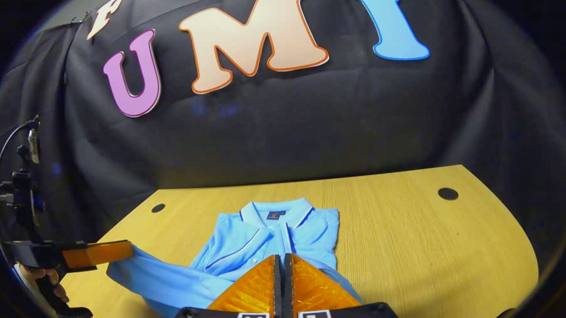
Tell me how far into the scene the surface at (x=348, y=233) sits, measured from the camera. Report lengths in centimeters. about 33.5 centimeters
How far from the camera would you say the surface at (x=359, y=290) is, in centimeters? about 21.2 centimeters
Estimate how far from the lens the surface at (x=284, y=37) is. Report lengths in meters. about 0.396 meters
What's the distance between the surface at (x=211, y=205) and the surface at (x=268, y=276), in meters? about 0.453 meters
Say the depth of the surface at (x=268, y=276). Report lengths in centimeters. about 10.1 centimeters
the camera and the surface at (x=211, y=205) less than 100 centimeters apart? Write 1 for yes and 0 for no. 1
